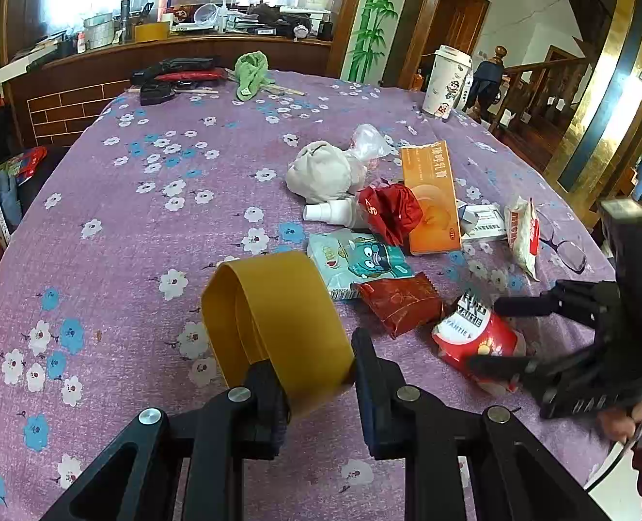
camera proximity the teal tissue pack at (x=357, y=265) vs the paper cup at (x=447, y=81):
teal tissue pack
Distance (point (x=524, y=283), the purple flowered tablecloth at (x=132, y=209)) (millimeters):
416
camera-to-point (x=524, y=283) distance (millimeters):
275
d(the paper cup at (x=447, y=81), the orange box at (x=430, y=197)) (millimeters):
498
